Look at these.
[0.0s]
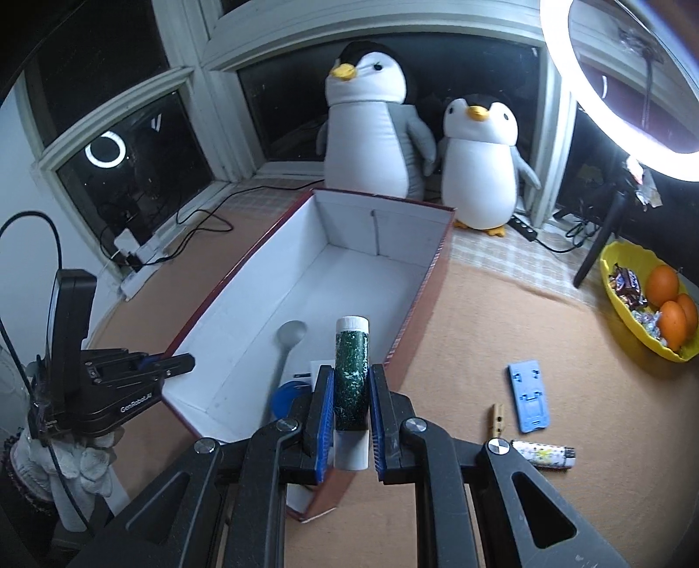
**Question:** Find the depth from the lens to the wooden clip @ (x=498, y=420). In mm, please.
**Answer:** 217

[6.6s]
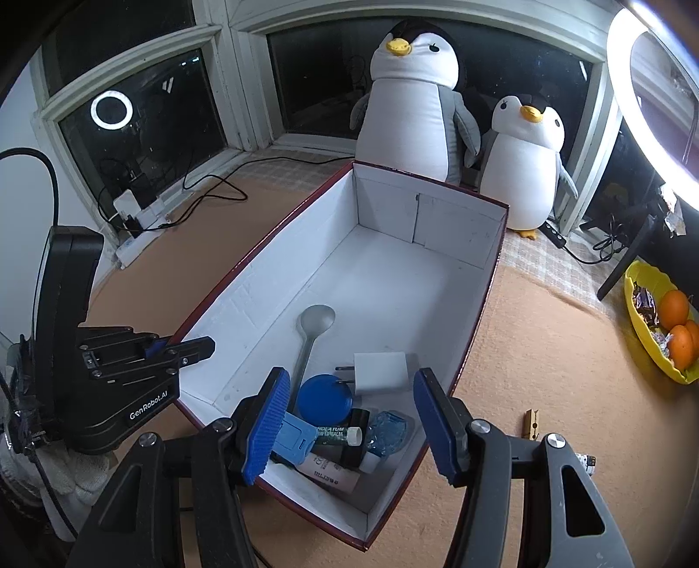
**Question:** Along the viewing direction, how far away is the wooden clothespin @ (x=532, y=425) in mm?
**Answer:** 198

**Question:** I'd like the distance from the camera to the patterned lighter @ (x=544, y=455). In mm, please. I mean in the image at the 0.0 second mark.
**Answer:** 179

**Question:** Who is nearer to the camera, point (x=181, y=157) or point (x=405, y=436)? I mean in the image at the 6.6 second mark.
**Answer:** point (x=405, y=436)

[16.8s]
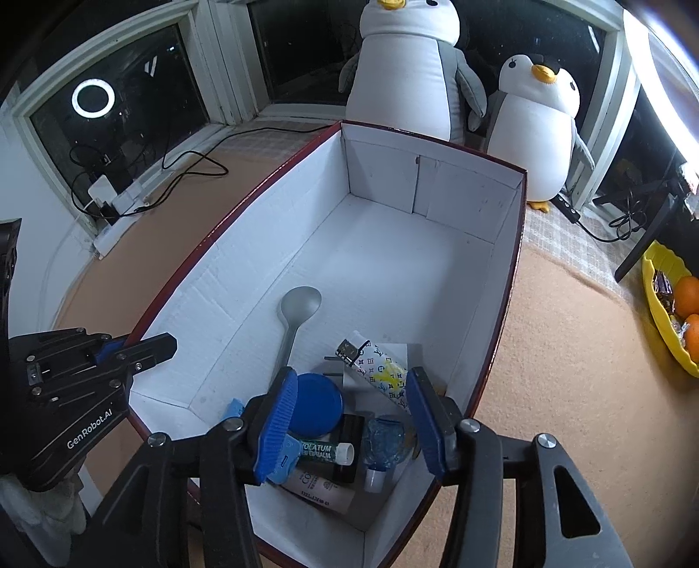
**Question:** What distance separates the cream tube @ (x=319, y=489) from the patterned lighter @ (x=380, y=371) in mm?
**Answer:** 95

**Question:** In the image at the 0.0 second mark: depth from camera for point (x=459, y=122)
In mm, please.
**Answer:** 282

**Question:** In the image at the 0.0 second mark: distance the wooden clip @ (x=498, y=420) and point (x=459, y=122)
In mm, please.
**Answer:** 364

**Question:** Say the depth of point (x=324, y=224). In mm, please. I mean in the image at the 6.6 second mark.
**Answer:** 297

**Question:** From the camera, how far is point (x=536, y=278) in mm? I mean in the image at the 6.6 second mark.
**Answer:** 302

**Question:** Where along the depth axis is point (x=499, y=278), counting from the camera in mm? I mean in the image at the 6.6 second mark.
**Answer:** 307

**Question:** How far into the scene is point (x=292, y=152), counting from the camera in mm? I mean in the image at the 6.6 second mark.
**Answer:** 551

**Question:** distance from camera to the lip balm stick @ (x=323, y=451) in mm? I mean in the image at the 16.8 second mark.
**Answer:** 157

